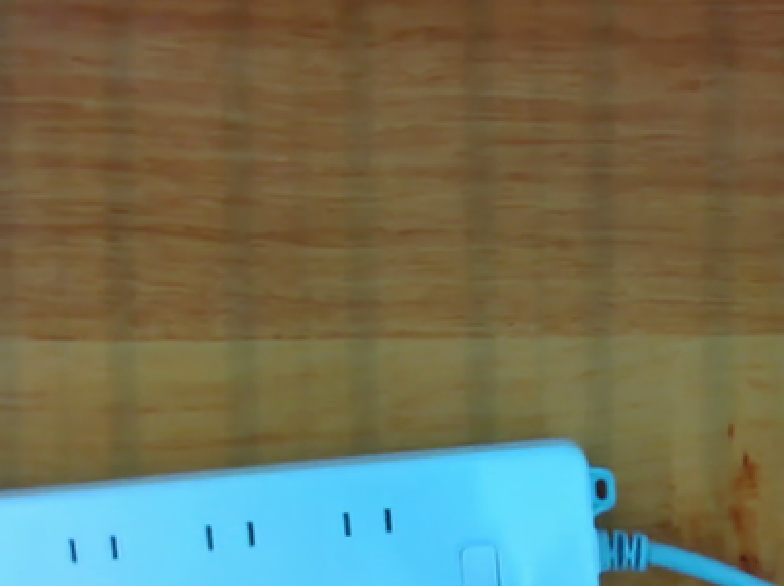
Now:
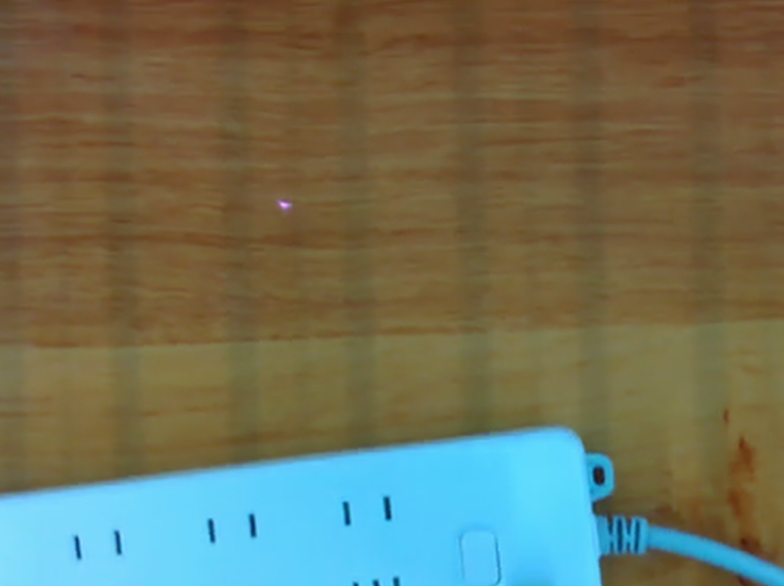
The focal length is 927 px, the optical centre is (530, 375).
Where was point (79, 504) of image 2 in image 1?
[75, 506]
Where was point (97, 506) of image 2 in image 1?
[94, 509]
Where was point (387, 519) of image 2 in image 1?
[388, 530]
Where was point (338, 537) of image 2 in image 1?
[338, 547]
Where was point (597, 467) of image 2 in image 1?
[600, 481]
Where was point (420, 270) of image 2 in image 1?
[426, 272]
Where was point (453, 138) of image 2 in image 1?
[464, 137]
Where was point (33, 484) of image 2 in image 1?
[27, 477]
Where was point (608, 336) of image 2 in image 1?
[615, 345]
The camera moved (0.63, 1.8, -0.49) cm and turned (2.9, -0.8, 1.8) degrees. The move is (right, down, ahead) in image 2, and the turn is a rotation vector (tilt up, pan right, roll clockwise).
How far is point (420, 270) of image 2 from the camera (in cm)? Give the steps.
Match in image 1: (426, 272)
Lens distortion: small
With the camera's turn undone = (426, 272) rotated by (-2.9, 0.8, -1.8) degrees = (437, 322)
Disparity in y = 322 − 270 = 52 px
Pixels from centre = 322 − 375 = -53 px
Depth = (focal length × move down − pixels from centre × move ahead) / disparity = (927 × 1.8 − (-53) × (-0.49)) / 52 = (1668.6 − 25.97) / 52 = 1642.63 / 52 = 31.6 cm
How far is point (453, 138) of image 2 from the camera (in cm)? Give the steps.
Match in image 1: (464, 137)
Lens distortion: small
With the camera's turn undone = (464, 137) rotated by (-2.9, 0.8, -1.8) degrees = (471, 189)
Disparity in y = 189 − 138 = 51 px
Pixels from centre = 189 − 375 = -186 px
Depth = (focal length × move down − pixels from centre × move ahead) / disparity = (927 × 1.8 − (-186) × (-0.49)) / 51 = (1668.6 − 91.14) / 51 = 1577.46 / 51 = 30.9 cm
